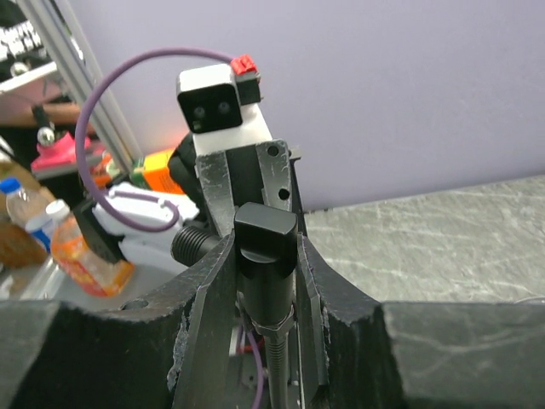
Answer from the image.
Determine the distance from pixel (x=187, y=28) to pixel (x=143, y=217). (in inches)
13.3 inches
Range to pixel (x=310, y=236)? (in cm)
67.2 centimetres
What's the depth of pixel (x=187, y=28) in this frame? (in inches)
21.8 inches
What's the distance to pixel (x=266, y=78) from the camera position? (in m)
0.599 metres
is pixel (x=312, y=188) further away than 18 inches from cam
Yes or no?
yes
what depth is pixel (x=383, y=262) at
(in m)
0.586 metres
